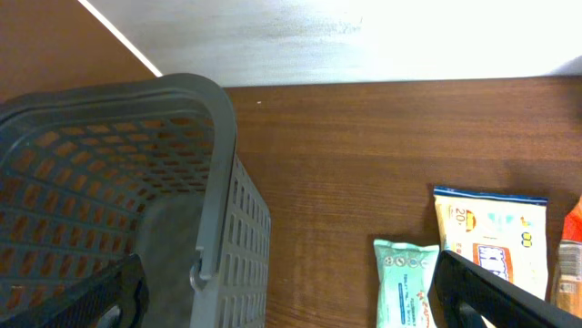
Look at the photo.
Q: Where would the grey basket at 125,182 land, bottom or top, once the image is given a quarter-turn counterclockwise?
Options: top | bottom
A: bottom
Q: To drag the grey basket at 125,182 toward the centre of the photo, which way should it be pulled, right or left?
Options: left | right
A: right
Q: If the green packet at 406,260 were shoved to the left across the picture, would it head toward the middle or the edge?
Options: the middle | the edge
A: the middle
